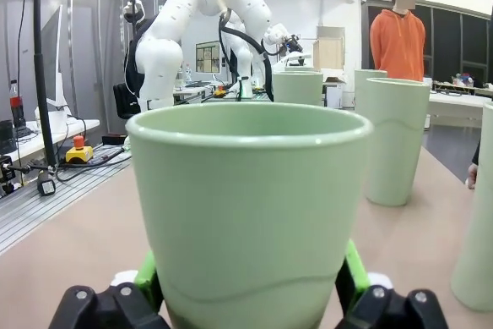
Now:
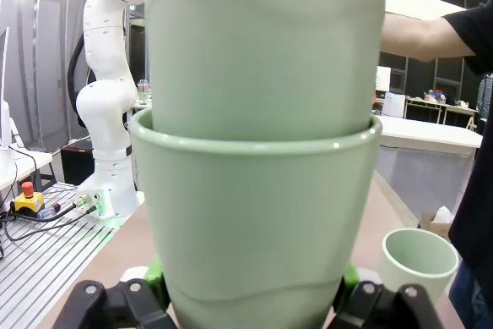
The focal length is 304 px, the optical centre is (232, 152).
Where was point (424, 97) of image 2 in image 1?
[452, 81]
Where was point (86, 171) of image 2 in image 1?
hidden
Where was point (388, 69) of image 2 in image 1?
hidden
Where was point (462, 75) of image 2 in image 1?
[487, 57]
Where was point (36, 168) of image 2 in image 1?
[86, 129]
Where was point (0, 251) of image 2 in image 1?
[52, 186]
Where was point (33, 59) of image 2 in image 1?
[70, 59]
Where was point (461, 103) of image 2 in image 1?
[489, 85]
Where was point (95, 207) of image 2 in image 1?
hidden
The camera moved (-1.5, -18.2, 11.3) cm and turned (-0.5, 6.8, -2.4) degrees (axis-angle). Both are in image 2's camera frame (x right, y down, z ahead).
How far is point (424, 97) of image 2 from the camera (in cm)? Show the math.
Same point in image 1: (452, 81)
Lens distortion: too large to triangulate
Estimated depth ≈ 535.7 cm
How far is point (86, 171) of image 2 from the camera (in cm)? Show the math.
Same point in image 1: hidden, so can't triangulate
Estimated depth ≈ 206.4 cm
